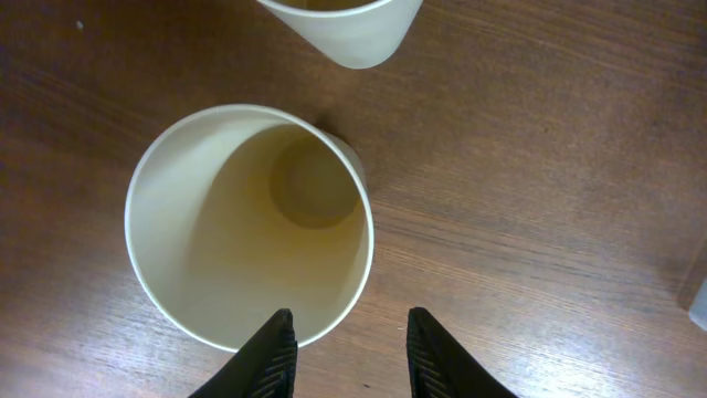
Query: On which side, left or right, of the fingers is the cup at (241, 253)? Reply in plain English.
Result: Should be left.
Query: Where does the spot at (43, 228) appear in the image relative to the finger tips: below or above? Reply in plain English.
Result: In the image, the spot at (43, 228) is above the finger tips.
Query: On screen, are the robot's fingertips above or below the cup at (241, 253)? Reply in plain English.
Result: In the photo, the robot's fingertips are below the cup at (241, 253).
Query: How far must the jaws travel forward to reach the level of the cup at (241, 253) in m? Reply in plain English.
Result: About 0.093 m along the axis.
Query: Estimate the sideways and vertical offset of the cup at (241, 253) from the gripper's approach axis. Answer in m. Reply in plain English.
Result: Shift 0.062 m left and 0.042 m down.
